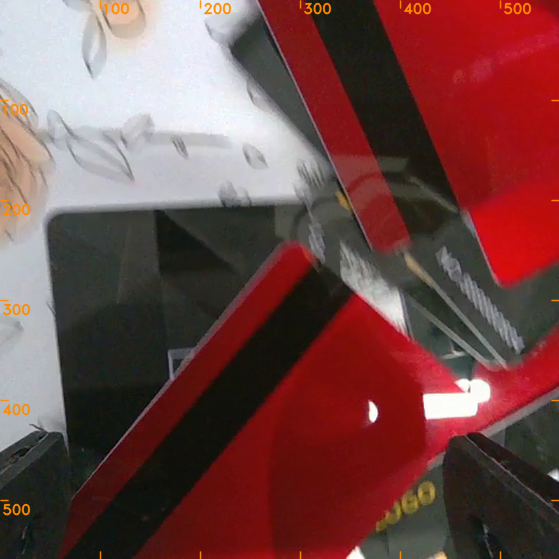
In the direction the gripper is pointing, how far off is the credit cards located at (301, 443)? 7 millimetres
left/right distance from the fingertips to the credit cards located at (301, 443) 9 millimetres to the right
